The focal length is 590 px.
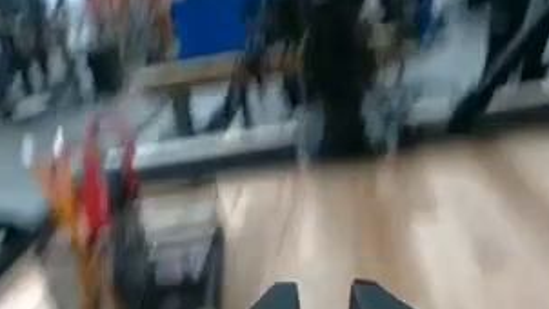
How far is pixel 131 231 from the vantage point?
0.440m

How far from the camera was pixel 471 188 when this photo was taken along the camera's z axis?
1.944ft

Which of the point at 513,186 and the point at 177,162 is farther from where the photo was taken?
the point at 177,162

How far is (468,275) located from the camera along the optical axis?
1.441 ft

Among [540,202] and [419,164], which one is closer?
[540,202]

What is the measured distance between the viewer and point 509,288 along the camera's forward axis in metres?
0.413

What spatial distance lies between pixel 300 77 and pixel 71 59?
5.158m

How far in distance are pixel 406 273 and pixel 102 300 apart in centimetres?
23.1

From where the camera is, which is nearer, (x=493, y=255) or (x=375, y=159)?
(x=493, y=255)

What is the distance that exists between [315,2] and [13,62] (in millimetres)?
5482

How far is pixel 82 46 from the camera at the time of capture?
545.1cm

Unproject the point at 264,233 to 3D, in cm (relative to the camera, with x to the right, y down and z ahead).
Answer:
(-1.0, 7.9, 58.3)

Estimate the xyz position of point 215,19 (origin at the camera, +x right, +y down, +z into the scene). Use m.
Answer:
(-0.203, -0.461, 2.081)

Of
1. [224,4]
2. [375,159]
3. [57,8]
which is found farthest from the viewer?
[57,8]

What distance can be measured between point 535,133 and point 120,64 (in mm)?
5247

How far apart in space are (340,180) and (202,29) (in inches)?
60.71

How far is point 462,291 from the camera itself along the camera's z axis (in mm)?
418

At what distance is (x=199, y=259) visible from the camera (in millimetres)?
510

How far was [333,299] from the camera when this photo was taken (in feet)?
1.450

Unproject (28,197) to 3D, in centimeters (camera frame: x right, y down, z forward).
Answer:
(-166.2, 29.3, 396.6)

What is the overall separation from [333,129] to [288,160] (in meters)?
0.072

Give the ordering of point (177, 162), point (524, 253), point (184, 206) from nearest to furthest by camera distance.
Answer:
point (524, 253) < point (184, 206) < point (177, 162)

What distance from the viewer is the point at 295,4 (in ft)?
1.917
